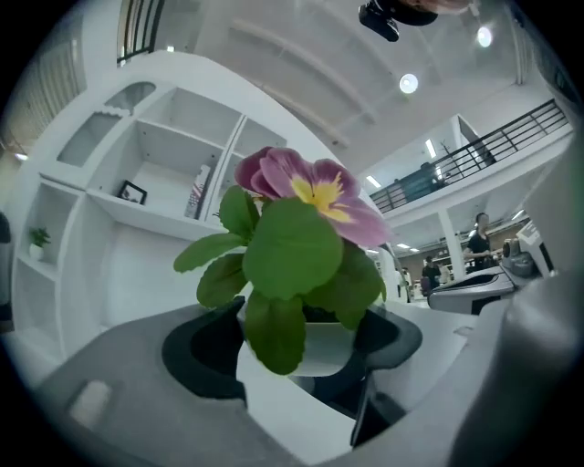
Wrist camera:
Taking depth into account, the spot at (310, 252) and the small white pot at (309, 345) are 0.071 metres apart.
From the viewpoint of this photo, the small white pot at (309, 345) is 0.080 metres away.
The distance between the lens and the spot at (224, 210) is 0.092 metres.
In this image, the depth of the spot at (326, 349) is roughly 0.081 metres.
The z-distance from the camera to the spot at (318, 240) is 0.068 metres.
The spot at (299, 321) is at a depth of 0.065 metres.
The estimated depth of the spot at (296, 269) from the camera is 0.065 metres.
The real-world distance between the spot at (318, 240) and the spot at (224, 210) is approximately 0.069 metres.
